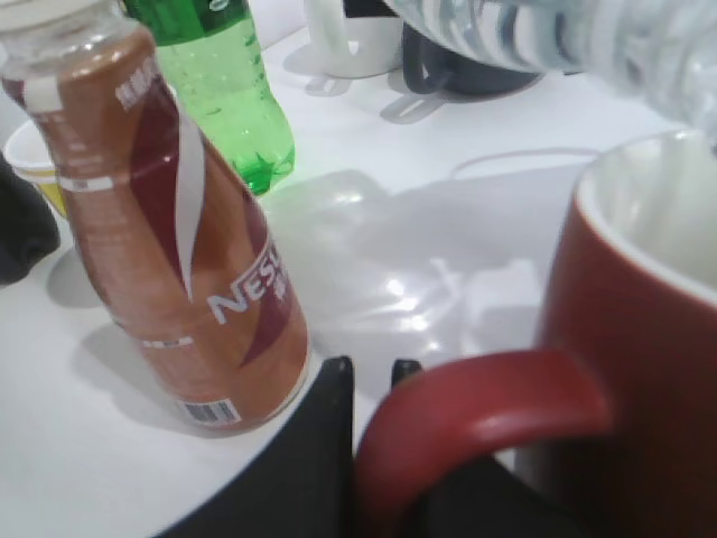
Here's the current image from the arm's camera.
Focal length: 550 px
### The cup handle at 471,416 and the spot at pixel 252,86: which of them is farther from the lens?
the spot at pixel 252,86

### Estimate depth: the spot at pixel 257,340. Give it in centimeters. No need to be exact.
18 centimeters

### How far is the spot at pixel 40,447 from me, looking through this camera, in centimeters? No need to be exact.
22 centimeters

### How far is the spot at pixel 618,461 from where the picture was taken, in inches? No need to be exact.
3 inches

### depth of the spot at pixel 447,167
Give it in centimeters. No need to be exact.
32 centimeters

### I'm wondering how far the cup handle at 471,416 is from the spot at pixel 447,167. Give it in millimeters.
258 millimeters

